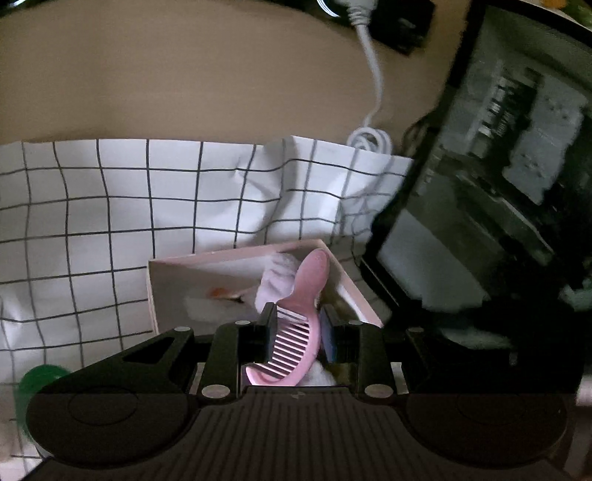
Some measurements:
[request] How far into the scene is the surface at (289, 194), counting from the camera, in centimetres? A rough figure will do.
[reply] The depth is 33 cm.
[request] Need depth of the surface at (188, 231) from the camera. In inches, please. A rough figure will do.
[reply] The camera is 11 in from the surface at (188, 231).
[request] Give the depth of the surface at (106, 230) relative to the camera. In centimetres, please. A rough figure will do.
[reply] That's 23 cm.
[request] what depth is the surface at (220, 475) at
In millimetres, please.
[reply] Roughly 35 mm.
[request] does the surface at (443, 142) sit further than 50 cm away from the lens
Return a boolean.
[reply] False
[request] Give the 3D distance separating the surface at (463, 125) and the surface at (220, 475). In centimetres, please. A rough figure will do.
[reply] 33 cm or so.
